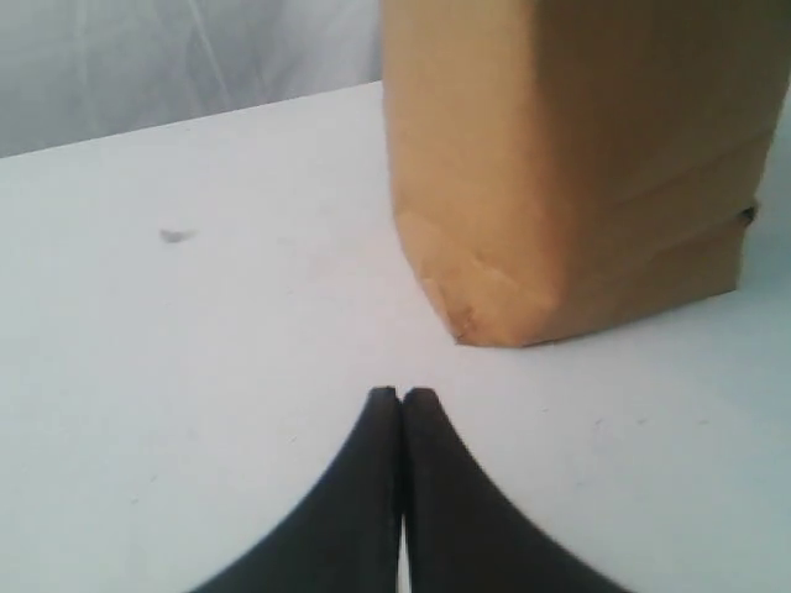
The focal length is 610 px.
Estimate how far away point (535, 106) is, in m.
0.27
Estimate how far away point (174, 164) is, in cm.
61.6
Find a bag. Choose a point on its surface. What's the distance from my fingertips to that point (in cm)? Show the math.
Where the fingertips would meet: pixel (402, 431), depth ≈ 12.0 cm
Bag: pixel (577, 142), depth ≈ 28.7 cm
Forward = object depth - fingertip depth = 28.7 - 12.0 = 16.7 cm
Right of the fingertips ≈ 8.5 cm
Down from the fingertips ≈ -9.2 cm
Straight-line distance = sqrt(forward^2 + right^2 + down^2) = sqrt(16.7^2 + 8.5^2 + (-9.2)^2) = 20.9 cm
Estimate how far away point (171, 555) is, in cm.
31.6
